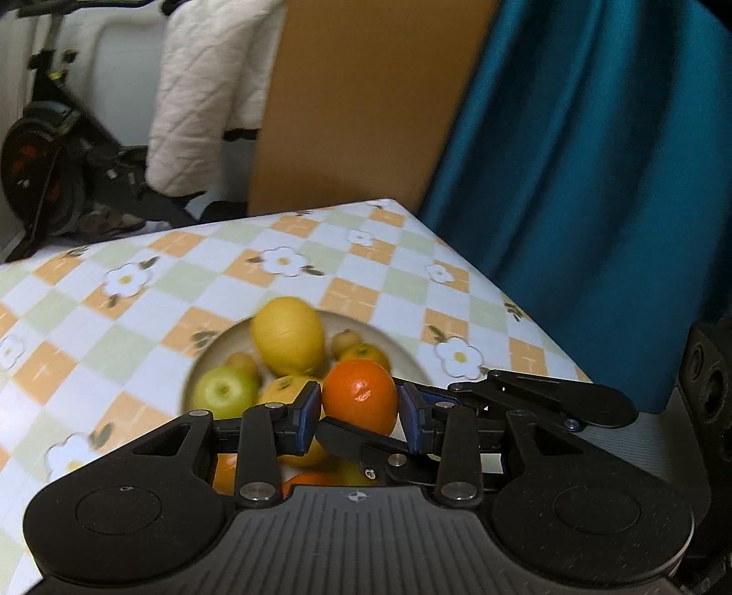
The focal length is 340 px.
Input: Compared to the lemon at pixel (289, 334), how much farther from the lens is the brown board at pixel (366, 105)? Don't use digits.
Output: twenty-four centimetres
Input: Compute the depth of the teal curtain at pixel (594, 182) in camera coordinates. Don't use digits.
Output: thirty-eight centimetres
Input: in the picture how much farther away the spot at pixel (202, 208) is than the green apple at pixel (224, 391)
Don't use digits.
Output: ninety-one centimetres
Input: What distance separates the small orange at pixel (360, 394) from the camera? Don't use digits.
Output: fourteen centimetres
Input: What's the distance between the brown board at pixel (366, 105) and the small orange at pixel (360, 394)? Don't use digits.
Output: forty-nine centimetres
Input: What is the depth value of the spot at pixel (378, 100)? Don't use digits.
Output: forty-seven centimetres
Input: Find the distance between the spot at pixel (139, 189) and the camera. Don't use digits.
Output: seventy-seven centimetres
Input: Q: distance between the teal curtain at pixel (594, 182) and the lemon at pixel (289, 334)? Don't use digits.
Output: forty-six centimetres
